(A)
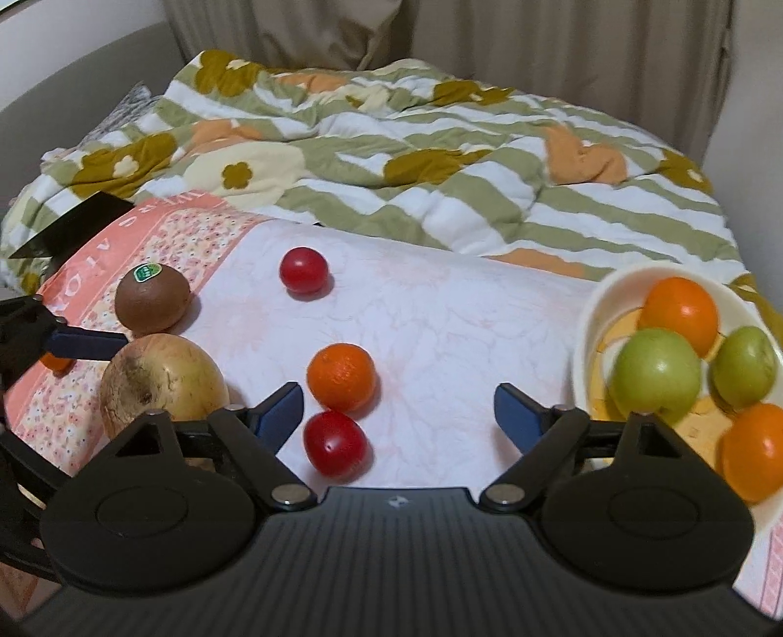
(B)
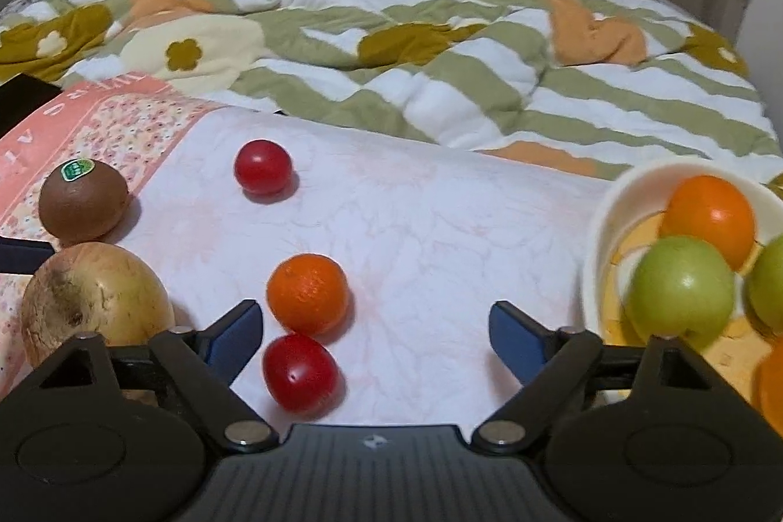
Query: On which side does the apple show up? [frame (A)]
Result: left
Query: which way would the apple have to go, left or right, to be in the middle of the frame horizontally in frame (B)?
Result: right
